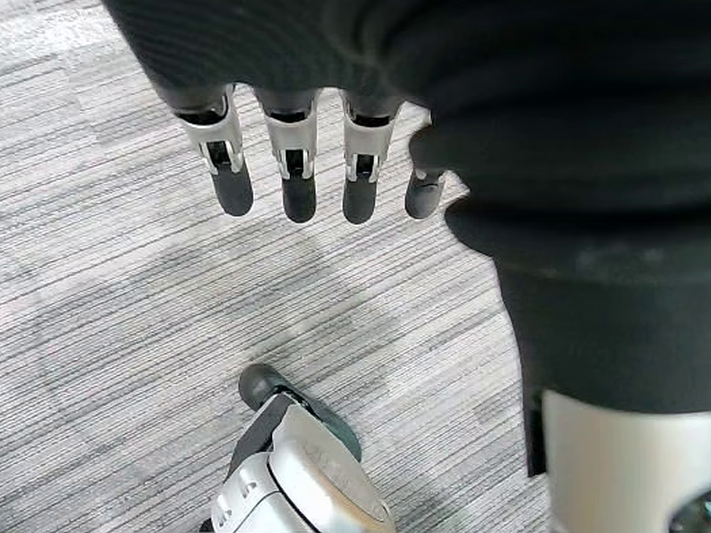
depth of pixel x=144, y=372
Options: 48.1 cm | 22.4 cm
48.1 cm
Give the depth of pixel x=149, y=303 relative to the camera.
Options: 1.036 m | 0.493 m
0.493 m
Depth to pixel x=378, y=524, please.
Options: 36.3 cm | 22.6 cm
22.6 cm
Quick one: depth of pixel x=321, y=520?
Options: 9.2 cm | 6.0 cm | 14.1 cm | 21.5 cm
21.5 cm
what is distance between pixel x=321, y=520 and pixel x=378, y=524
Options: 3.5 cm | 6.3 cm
3.5 cm
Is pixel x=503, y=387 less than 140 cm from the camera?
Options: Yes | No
Yes
